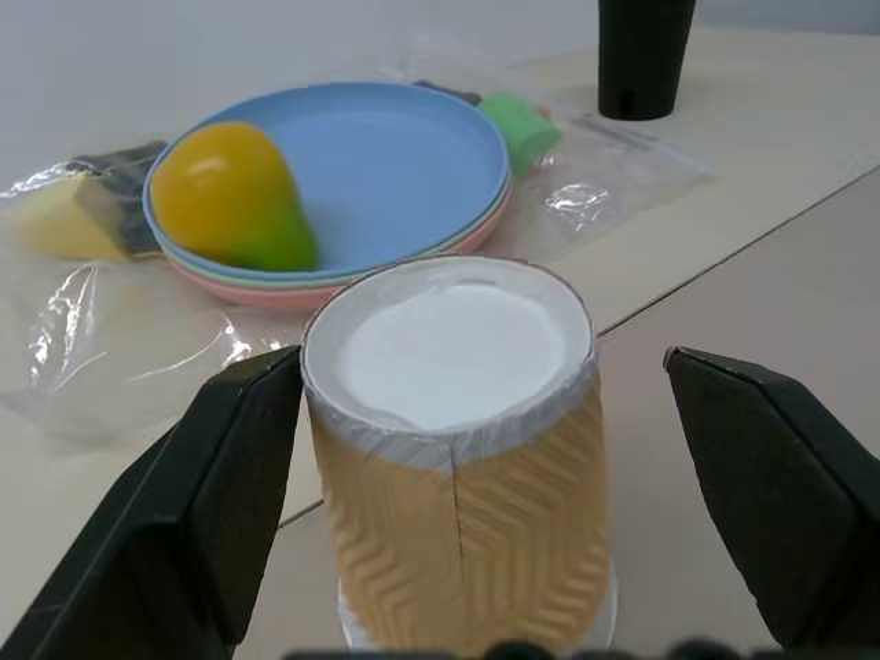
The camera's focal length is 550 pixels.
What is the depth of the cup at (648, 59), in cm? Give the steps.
Real size: about 6.3 cm
Edge pixels: (600, 59), (682, 60)
Apparent size = sqrt((682 - 600)^2 + (60 - 59)^2) = 82 px
Depth = focal length * real size / apparent size = 550 * 6.3 / 82 = 42.3 cm
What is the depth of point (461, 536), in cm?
8.5
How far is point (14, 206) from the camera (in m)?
0.294
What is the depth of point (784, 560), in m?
0.070
